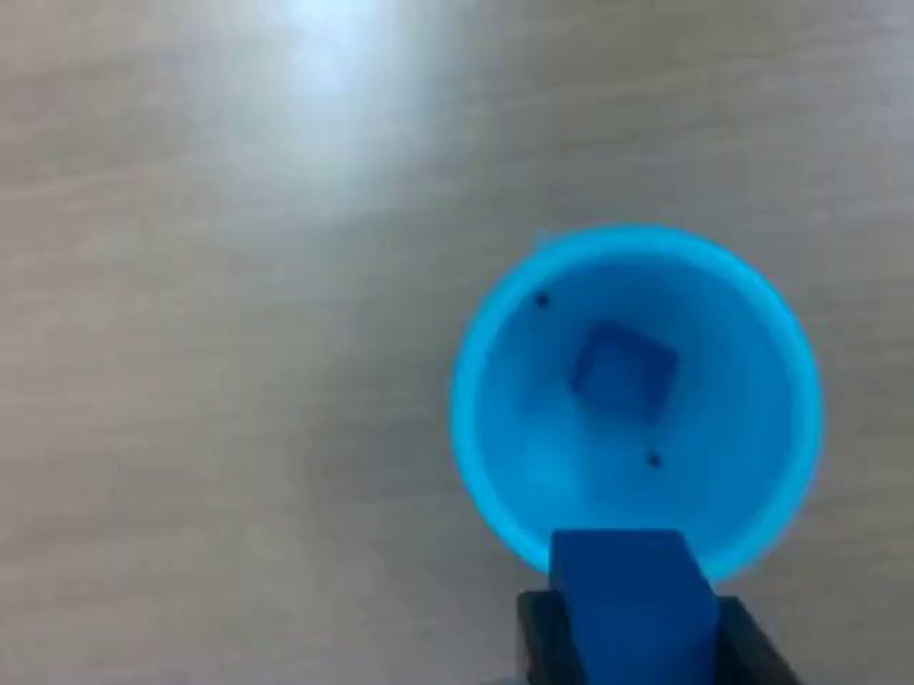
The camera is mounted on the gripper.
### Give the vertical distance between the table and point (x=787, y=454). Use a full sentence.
Relative to the table, the height of point (x=787, y=454) is 7.2cm.

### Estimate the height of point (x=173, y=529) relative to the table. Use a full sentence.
Measured up from the table, point (x=173, y=529) is at 0.0cm.

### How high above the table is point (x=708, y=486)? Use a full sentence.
Point (x=708, y=486) is 3.9cm above the table.

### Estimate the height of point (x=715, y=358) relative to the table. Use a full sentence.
Point (x=715, y=358) is 2.3cm above the table.

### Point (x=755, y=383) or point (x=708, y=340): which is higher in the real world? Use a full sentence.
The one that's higher is point (x=755, y=383).

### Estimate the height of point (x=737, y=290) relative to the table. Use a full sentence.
Point (x=737, y=290) is 7.5cm above the table.

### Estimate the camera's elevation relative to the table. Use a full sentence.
The camera is 31.0cm above the table.

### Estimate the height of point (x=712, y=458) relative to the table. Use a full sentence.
Measured up from the table, point (x=712, y=458) is at 3.1cm.

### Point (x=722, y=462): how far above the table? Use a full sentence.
Measured up from the table, point (x=722, y=462) is at 3.8cm.

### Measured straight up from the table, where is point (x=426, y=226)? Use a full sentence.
Relative to the table, the height of point (x=426, y=226) is 0.0cm.

